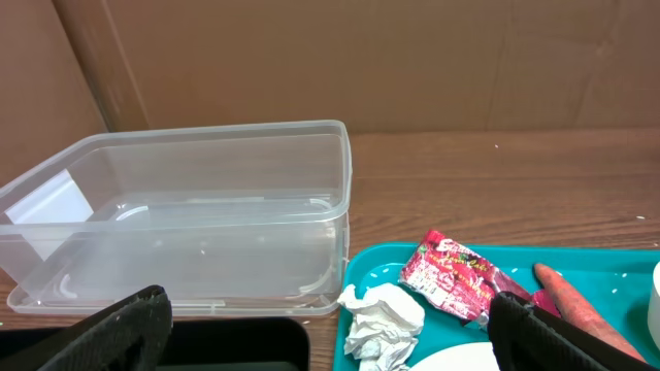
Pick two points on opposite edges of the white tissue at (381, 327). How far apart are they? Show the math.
Real span: about 5.1 cm
Endpoints: (351, 327), (422, 327)
Span in the image = 422 - 351 = 71 px
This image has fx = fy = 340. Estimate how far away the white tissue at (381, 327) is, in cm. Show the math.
Depth = focal length * real span / span in the image = 340 * 5.1 / 71 = 24.4 cm
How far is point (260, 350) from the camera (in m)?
0.248
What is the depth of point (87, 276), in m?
0.295
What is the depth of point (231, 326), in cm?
23.6
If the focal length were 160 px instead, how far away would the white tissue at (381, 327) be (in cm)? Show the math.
Depth = focal length * real span / span in the image = 160 * 5.1 / 71 = 11.5 cm
